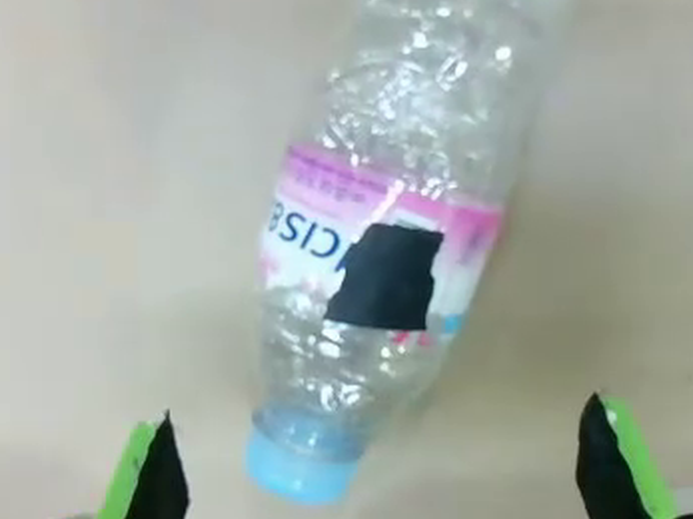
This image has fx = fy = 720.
the spot at pixel (114,336) distance from the bottle located at (402,184) ... 12.0cm
the spot at pixel (428,70) distance to camera ... 15.9cm
the bottle located at (402,184) depth ... 15.7cm
which nearer the spot at pixel (684,334) vs the spot at pixel (414,22) ... The spot at pixel (414,22)
farther-by the spot at pixel (240,134) vs the spot at pixel (370,224) ... 5.2cm
depth to the spot at pixel (114,336) ... 22.8cm
